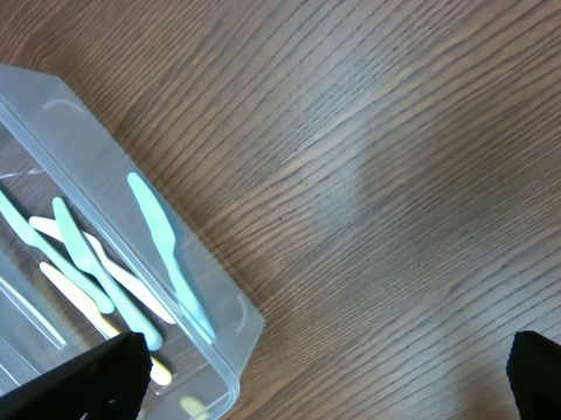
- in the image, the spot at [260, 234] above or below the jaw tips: above
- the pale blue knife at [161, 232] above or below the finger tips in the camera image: above
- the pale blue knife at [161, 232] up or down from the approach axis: down
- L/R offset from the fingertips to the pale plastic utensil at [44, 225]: left: 273 mm
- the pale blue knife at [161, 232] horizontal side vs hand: left
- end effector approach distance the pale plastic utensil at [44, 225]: 252 mm
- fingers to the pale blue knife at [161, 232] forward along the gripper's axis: 226 mm
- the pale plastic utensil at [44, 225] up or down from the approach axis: down
